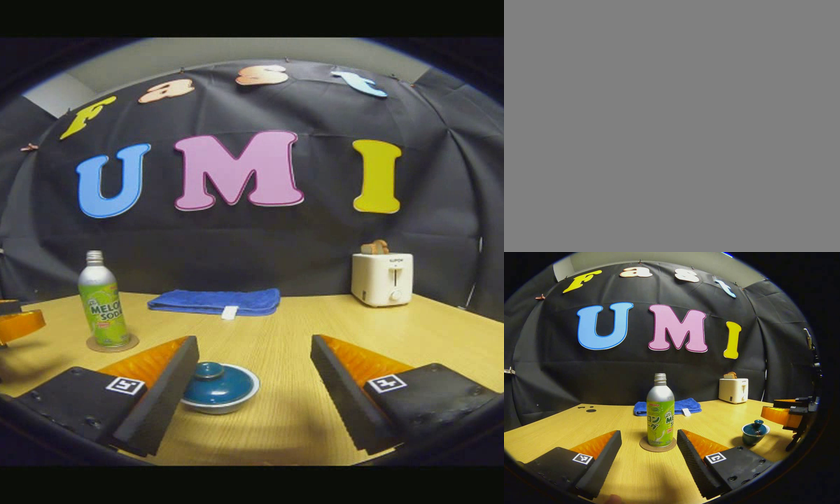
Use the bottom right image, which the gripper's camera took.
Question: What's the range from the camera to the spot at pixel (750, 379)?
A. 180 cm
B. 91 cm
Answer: B. 91 cm

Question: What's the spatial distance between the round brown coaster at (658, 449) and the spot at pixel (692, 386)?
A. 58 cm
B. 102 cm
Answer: A. 58 cm

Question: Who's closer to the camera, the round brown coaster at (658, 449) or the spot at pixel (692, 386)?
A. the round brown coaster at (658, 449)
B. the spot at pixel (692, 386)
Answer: A. the round brown coaster at (658, 449)

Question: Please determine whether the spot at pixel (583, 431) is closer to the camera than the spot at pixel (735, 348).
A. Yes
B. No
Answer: A. Yes

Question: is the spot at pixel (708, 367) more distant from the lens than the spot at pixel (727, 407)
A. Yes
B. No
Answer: A. Yes

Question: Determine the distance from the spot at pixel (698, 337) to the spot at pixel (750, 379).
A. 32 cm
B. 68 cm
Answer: B. 68 cm

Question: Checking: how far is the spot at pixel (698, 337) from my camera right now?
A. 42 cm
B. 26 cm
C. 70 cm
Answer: C. 70 cm

